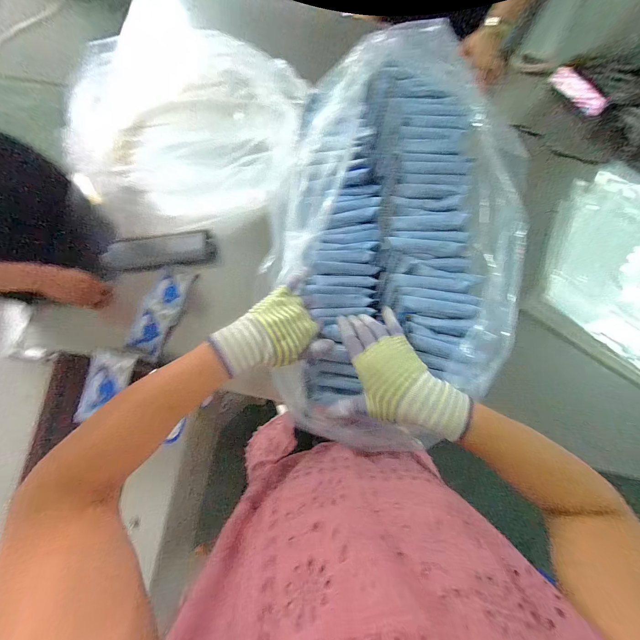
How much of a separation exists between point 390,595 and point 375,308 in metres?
0.341

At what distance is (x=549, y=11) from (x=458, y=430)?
115.3 centimetres

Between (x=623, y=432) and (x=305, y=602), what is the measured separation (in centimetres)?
98.1

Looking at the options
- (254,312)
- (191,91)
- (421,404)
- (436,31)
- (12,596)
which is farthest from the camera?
(191,91)

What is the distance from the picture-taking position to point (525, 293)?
0.728m

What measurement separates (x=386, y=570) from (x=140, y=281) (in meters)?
0.900

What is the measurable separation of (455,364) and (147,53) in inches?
42.15

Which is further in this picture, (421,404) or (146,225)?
(146,225)

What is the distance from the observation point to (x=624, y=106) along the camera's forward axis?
0.662 meters

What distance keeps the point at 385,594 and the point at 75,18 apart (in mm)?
2831

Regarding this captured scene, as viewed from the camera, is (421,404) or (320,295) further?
(320,295)

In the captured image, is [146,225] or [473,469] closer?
[473,469]

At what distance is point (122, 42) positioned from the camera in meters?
0.710

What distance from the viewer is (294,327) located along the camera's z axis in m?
0.334

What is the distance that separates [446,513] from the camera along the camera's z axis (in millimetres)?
244

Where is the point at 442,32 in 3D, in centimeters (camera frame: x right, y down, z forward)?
(19.4, -45.8, 42.9)

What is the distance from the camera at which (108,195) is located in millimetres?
659

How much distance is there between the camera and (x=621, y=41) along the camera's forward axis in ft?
2.042

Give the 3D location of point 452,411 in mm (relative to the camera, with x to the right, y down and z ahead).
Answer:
(146, 101, 298)

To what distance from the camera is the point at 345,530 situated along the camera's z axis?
0.214 meters

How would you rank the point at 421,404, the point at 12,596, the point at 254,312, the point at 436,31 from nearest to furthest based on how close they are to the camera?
the point at 12,596 < the point at 421,404 < the point at 254,312 < the point at 436,31

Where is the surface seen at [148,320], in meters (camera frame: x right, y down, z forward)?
(-0.402, 0.001, 0.631)

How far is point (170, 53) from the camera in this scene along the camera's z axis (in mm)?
760
